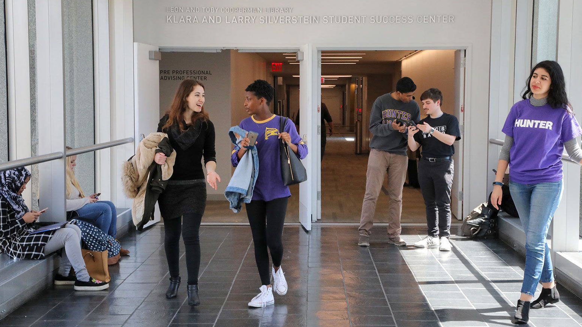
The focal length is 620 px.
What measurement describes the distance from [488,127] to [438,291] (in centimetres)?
352

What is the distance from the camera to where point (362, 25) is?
7.72 meters

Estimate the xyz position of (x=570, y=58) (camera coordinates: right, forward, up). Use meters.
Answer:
(2.29, 5.05, 0.86)

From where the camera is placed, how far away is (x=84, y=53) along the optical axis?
23.6 feet

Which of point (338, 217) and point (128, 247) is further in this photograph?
point (338, 217)

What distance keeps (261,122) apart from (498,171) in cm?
165

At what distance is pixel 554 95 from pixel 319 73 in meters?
4.21

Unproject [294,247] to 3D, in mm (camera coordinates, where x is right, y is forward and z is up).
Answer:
(41, 6421, -876)

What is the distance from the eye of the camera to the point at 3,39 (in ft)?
17.0

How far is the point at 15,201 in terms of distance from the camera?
460 centimetres

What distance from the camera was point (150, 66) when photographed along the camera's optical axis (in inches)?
303

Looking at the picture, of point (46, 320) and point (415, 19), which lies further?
point (415, 19)

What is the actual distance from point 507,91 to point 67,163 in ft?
17.0

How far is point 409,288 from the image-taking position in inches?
193

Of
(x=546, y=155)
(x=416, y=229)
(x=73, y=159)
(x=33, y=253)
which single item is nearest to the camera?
(x=546, y=155)

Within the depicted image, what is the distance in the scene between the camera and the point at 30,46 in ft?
17.5

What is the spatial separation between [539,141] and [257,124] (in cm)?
185

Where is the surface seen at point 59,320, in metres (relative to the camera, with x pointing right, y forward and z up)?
(-1.55, 4.13, -1.06)

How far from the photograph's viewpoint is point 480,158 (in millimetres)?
7752

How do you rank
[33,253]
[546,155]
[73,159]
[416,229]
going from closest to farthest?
[546,155], [33,253], [73,159], [416,229]

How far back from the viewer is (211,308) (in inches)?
172

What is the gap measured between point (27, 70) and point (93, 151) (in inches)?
83.3

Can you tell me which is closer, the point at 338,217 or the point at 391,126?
the point at 391,126
